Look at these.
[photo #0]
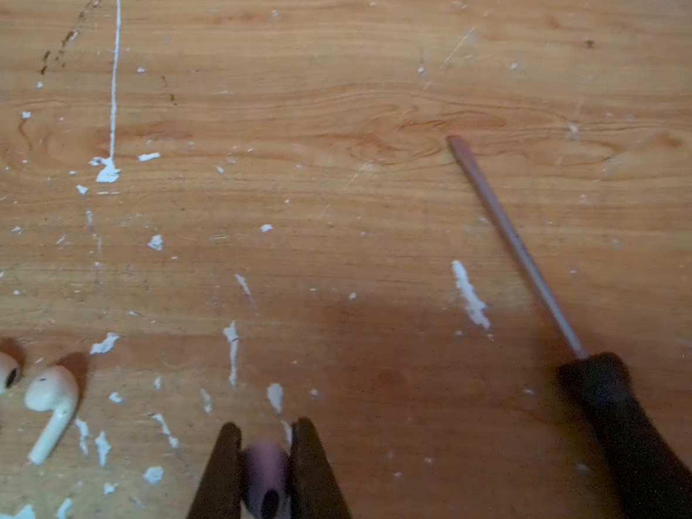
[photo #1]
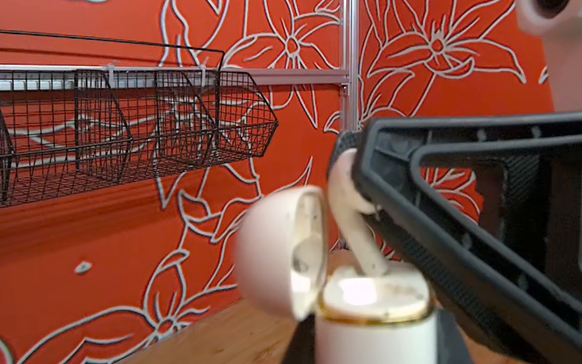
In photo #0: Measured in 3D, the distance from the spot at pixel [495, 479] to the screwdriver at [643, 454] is 5 cm.
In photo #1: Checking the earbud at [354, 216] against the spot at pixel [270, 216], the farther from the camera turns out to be the earbud at [354, 216].
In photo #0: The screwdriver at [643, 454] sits 16 cm from the camera.
